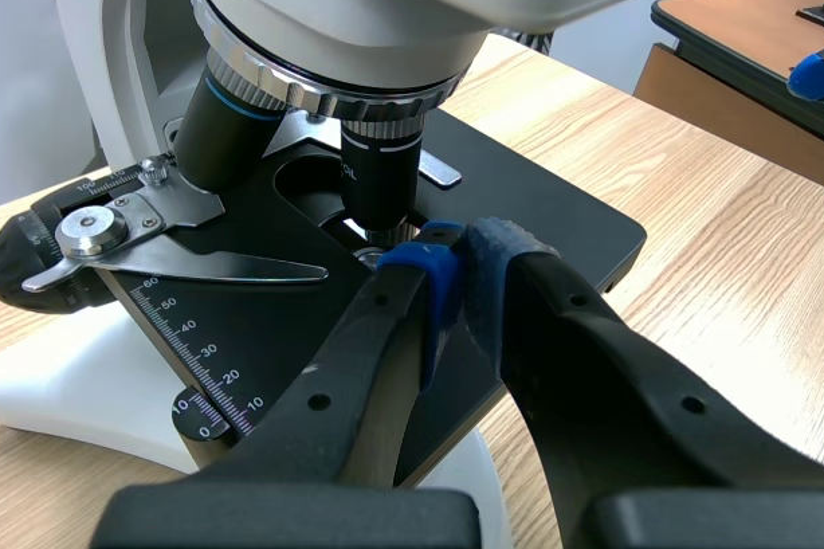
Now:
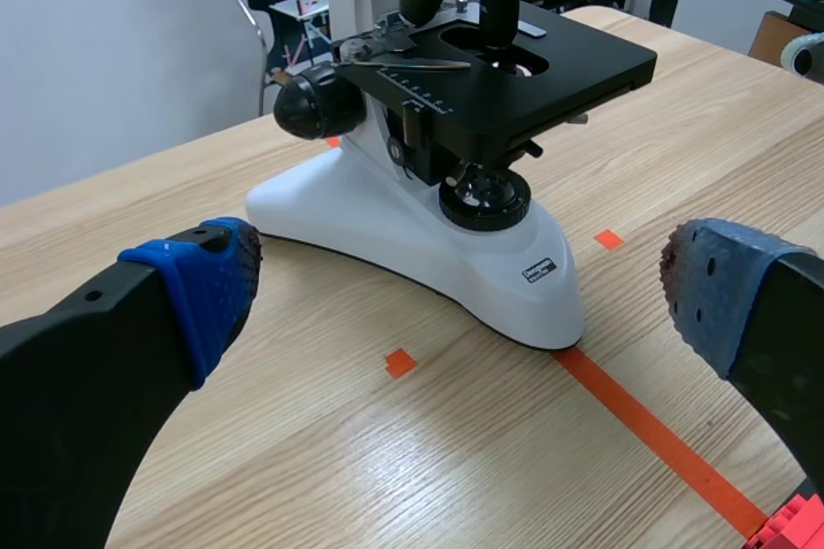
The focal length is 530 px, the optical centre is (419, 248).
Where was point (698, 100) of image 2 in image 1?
[613, 165]
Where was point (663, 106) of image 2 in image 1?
[576, 175]
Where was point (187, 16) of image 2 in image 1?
out of view
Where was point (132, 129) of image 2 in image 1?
out of view
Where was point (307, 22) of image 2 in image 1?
hidden
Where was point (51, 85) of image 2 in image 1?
out of view
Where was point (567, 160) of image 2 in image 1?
hidden
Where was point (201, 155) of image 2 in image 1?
out of view
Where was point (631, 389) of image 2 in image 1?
out of view
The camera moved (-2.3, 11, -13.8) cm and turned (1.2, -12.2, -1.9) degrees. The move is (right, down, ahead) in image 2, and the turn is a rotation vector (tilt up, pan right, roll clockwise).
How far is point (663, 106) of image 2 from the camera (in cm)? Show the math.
Same point in image 1: (576, 175)
Lens distortion: small
With the camera's turn undone = (576, 175) rotated by (-1.2, 12.2, 1.9) degrees = (711, 188)
Parallax in y = 188 - 106 = 82 px
Pixels from centre = 188 - 248 = -60 px
Depth = (focal length * move down - pixels from centre * move ahead) / parallax = (530 * 11 - (-60) * (-13.8)) / 82 = (5830 - 828) / 82 = 5002 / 82 = 61.0 cm
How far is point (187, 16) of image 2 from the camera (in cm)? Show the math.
Same point in image 1: out of view, so can't triangulate
Depth ~ 136.3 cm
